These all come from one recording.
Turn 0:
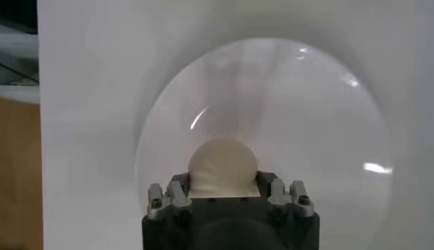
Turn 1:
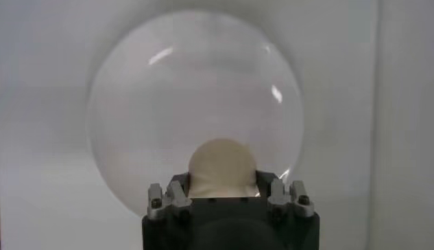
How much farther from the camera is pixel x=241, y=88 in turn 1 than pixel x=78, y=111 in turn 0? 7.6 centimeters.
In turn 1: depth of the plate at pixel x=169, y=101 Approx. 33.8 centimeters.
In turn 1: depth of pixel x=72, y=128 Approx. 31.8 centimeters.
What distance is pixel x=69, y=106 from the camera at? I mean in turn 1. Approx. 31.6 centimeters.
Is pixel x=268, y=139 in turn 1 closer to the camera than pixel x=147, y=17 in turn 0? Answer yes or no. No.
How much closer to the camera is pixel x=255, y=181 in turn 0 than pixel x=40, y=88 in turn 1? 8.6 centimeters.
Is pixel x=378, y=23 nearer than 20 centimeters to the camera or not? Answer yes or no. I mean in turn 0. No.
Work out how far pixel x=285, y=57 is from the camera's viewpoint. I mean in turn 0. Approx. 27.9 centimeters.
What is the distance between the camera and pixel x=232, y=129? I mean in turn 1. Approx. 35.9 centimeters.
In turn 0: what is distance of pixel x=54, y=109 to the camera Approx. 27.9 centimeters.
